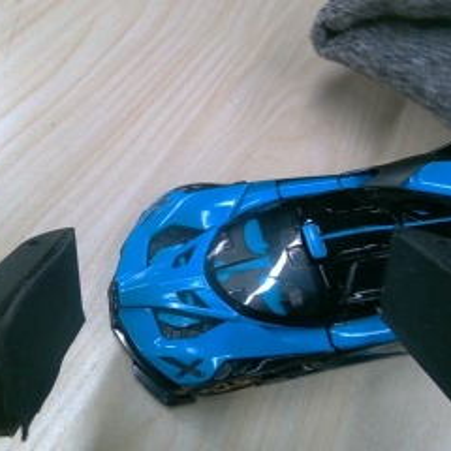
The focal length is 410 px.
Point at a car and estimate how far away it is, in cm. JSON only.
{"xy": [245, 290], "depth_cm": 12.4}
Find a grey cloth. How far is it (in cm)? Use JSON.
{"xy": [444, 49], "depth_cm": 15.7}
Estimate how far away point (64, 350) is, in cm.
8.6
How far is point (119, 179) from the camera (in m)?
0.173
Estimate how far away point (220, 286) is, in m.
0.125
